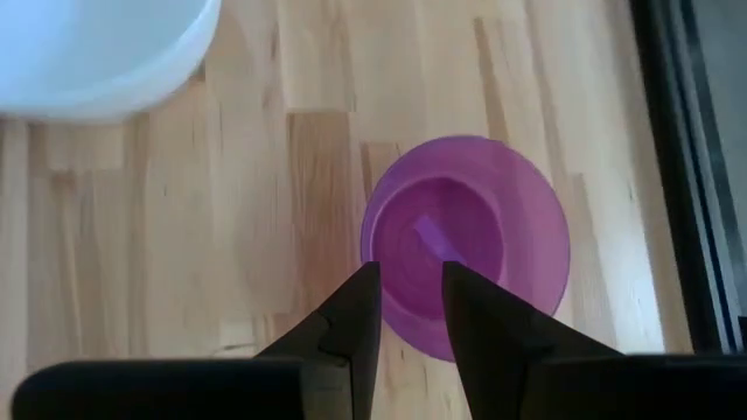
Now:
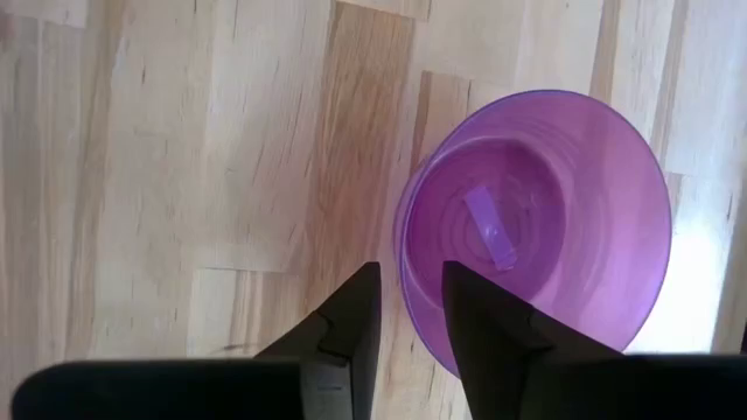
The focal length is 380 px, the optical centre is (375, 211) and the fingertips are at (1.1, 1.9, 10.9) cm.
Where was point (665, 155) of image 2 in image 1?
[565, 161]
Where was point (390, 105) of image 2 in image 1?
[342, 172]
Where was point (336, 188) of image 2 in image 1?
[315, 242]
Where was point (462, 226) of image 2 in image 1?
[417, 249]
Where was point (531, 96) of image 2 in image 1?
[436, 143]
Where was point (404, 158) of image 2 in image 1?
[360, 208]
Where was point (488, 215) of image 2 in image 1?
[435, 236]
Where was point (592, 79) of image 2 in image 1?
[487, 120]
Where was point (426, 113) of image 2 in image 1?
[370, 172]
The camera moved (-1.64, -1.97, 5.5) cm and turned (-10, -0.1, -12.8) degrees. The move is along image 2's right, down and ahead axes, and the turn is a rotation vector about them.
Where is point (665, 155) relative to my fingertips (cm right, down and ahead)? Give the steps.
In image 1: (565, 161)
Lens distortion: small
With the camera's turn undone = (565, 161) rotated by (10, 0.1, 12.8) degrees = (585, 137)
Disparity in x = 585 - 665 = -80 px
Pixels from centre = 585 - 375 = 210 px
Depth = (focal length × move right - pixels from centre × move ahead) / disparity = (380 × (-1.64) - 210 × 5.5) / (-80) = (-623.2 - 1155) / (-80) = -1778.2 / (-80) = 22.2 cm
Right of the camera ≈ 17.2 cm
Down from the camera ≈ -3.3 cm
Offset = (right, down, depth) - fingertips = (17.2, -3.3, 22.2) - (1.1, 1.9, 10.9) = (16.1, -5.2, 11.3) cm
Between the fingers? no
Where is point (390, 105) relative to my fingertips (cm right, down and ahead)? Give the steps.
In image 1: (342, 172)
Lens distortion: small
With the camera's turn undone = (342, 172) rotated by (10, 0.1, 12.8) degrees = (359, 97)
Disparity in x = 359 - 390 = -31 px
Pixels from centre = 359 - 375 = -16 px
Depth = (focal length × move right - pixels from centre × move ahead) / disparity = (380 × (-1.64) - (-16) × 5.5) / (-31) = (-623.2 - (-88)) / (-31) = -535.2 / (-31) = 17.3 cm
Right of the camera = (x - centre x) × depth / focal length = (390 - 375) × 17.3 / 380 = 0.7 cm
Down from the camera = (y - centre y) × depth / focal length = (105 - 211) × 17.3 / 380 = -4.8 cm
Offset = (right, down, depth) - fingertips = (0.7, -4.8, 17.3) - (1.1, 1.9, 10.9) = (-0.4, -6.7, 6.4) cm
Between the fingers? no
